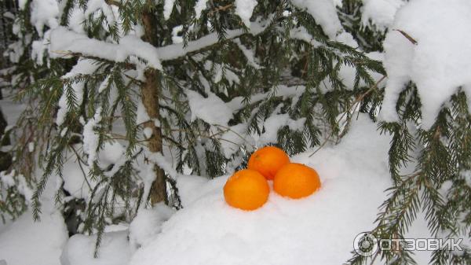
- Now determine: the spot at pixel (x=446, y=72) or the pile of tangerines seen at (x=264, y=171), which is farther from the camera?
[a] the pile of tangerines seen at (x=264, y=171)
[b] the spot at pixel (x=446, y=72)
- a
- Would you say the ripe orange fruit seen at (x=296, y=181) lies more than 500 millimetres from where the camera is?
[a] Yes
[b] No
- a
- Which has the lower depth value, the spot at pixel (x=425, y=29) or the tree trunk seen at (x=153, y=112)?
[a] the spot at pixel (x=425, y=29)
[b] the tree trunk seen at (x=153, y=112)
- a
